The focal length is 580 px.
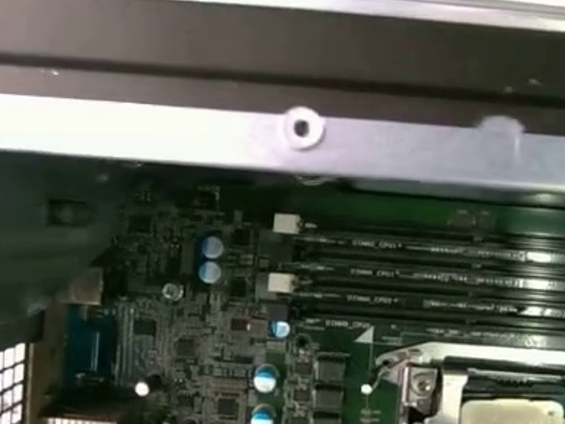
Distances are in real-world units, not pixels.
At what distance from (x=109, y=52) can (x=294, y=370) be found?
0.17 meters

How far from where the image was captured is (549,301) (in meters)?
0.21

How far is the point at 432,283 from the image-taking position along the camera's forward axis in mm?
211

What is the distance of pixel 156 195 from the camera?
219 millimetres

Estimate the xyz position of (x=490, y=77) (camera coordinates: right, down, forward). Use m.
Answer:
(0.023, -0.015, 0.064)

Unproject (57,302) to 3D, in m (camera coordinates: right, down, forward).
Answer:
(-0.074, 0.030, 0.198)

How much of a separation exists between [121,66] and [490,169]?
4.4 cm

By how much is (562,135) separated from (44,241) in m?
0.11

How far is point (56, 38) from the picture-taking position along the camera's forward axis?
0.07 m

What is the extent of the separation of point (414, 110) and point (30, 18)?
45 mm

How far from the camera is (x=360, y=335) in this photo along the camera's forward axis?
0.21 m

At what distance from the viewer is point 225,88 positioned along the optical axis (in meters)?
0.07

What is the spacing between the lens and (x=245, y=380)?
0.706 feet

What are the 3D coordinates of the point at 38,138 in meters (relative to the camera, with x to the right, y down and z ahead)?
(-0.028, -0.008, 0.068)

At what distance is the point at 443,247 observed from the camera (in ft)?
0.69

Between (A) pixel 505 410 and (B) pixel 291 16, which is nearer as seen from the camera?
(B) pixel 291 16

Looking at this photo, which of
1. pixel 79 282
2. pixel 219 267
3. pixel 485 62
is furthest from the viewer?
pixel 219 267

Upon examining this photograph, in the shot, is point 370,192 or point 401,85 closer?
point 401,85

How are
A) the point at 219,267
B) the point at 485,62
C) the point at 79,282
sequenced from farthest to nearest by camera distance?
the point at 219,267, the point at 79,282, the point at 485,62

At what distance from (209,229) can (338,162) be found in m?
0.15

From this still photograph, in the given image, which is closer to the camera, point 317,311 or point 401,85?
point 401,85

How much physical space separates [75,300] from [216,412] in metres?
0.07

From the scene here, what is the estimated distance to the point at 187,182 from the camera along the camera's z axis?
0.22m
